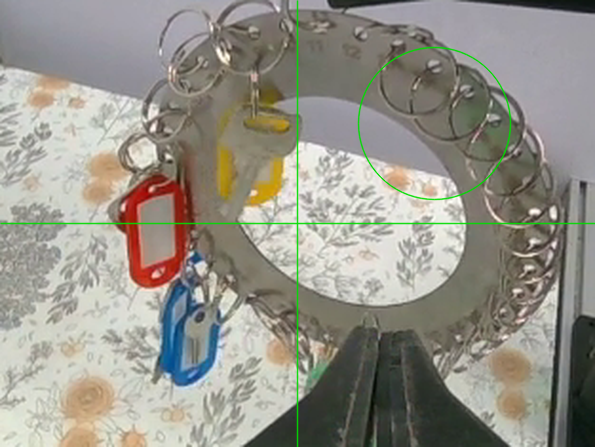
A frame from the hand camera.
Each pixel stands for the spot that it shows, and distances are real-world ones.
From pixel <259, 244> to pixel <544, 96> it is 13.7 in.
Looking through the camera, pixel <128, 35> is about 35.3 in away.
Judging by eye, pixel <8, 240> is 28.1 in from the camera.
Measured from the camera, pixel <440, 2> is 29.6 in away.
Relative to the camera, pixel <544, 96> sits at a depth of 30.8 in.
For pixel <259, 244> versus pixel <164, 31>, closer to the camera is pixel <259, 244>.
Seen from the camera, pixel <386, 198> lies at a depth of 31.2 in.
